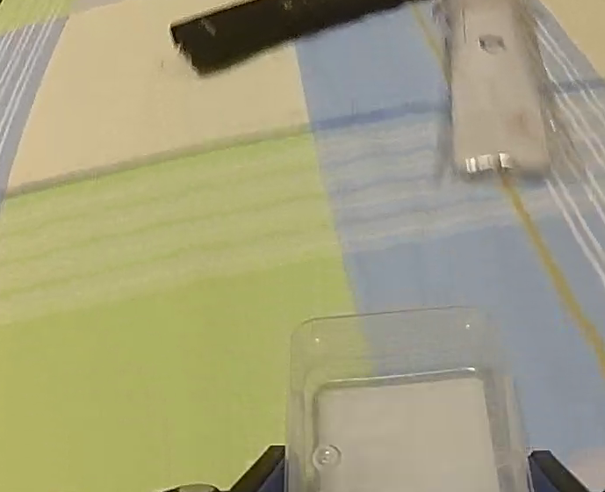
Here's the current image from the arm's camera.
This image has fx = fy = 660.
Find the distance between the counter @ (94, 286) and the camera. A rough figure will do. 9 inches
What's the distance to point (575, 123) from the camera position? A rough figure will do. 11 inches
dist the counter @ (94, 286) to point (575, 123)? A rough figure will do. 8 inches
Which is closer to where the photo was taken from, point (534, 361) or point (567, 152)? point (534, 361)
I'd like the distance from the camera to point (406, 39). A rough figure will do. 13 inches
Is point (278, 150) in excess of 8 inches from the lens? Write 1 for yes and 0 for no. 1
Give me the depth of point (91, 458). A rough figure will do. 7 inches
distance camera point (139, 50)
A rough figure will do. 14 inches
